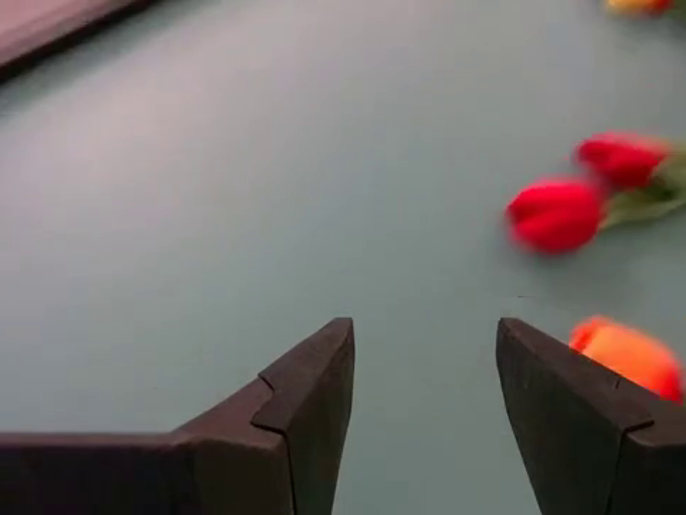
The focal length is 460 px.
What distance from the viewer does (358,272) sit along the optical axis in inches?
8.74

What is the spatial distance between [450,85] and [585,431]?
0.879 feet

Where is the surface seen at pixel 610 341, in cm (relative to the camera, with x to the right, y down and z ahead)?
(10.5, 3.3, 17.1)

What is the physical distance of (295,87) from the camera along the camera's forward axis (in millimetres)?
290

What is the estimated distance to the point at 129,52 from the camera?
1.003 feet

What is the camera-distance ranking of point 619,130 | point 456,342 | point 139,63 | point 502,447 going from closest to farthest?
point 502,447 < point 456,342 < point 619,130 < point 139,63

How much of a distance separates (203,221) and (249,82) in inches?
4.15

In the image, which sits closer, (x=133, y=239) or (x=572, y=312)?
(x=572, y=312)

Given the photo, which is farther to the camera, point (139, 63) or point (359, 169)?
point (139, 63)

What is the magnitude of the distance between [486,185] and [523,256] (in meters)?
0.048

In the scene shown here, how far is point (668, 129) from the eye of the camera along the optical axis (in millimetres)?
273

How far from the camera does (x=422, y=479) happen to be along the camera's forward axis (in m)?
0.174

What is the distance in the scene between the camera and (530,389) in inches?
3.26

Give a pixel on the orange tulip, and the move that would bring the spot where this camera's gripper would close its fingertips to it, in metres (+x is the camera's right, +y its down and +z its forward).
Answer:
[629, 355], offset (0.089, 0.018, 0.059)

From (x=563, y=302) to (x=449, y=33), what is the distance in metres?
0.212

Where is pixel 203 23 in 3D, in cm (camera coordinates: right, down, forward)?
(-9.3, -15.8, 32.2)

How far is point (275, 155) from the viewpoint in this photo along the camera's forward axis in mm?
261

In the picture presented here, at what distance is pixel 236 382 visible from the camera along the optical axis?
19.5 cm
